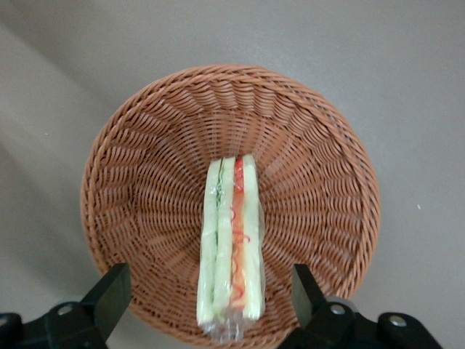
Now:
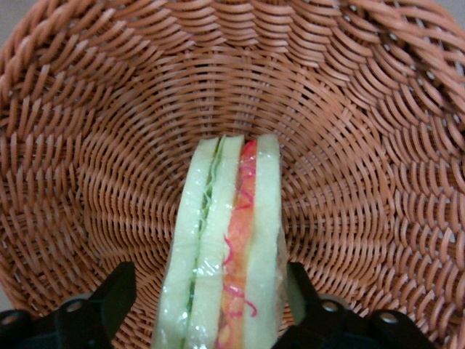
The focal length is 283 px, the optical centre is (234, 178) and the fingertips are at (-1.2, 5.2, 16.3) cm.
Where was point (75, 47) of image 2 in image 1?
[142, 118]
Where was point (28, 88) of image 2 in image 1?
[117, 141]
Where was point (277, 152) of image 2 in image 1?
[253, 164]
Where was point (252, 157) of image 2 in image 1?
[240, 168]
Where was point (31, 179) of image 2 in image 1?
[111, 194]
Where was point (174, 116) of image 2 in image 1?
[194, 150]
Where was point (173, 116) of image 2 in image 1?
[193, 150]
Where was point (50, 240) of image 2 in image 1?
[119, 232]
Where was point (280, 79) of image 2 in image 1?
[252, 125]
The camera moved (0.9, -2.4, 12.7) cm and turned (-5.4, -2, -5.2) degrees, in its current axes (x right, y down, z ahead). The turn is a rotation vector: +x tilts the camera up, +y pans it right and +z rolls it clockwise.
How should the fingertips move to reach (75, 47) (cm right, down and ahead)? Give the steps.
In image 1: (142, 118)
Lens distortion: small
Corrected for the turn = (142, 118) rotated by (5.4, 2, 5.2) degrees = (158, 82)
Disparity in x = 158 - 75 = 83 px
Pixels from centre = 158 - 234 = -76 px
Depth = (focal length · move right - pixels from centre · move ahead) / disparity = (283 · 0.9 - (-76) · 12.7) / 83 = (254.7 - (-965.2)) / 83 = 1219.9 / 83 = 14.7 cm
Right of the camera ≈ -8.4 cm
Down from the camera ≈ -6.9 cm
Offset = (right, down, depth) - fingertips = (-8.4, -6.9, 14.7) - (-1.2, 5.2, 16.3) = (-7.2, -12.1, -1.6) cm
Would the fingertips close on that exact spot? no
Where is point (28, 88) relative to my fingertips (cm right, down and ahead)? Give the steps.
In image 1: (117, 141)
Lens distortion: small
Corrected for the turn = (117, 141) rotated by (5.4, 2, 5.2) degrees = (131, 104)
Disparity in x = 131 - 28 = 103 px
Pixels from centre = 131 - 234 = -103 px
Depth = (focal length · move right - pixels from centre · move ahead) / disparity = (283 · 0.9 - (-103) · 12.7) / 103 = (254.7 - (-1308.1)) / 103 = 1562.8 / 103 = 15.2 cm
Right of the camera = (x - centre x) · depth / focal length = (28 - 234) · 15.2 / 283 = -11.1 cm
Down from the camera = (y - centre y) · depth / focal length = (88 - 178) · 15.2 / 283 = -4.8 cm
Offset = (right, down, depth) - fingertips = (-11.1, -4.8, 15.2) - (-1.2, 5.2, 16.3) = (-9.9, -10.0, -1.1) cm
Would the fingertips close on that exact spot? no
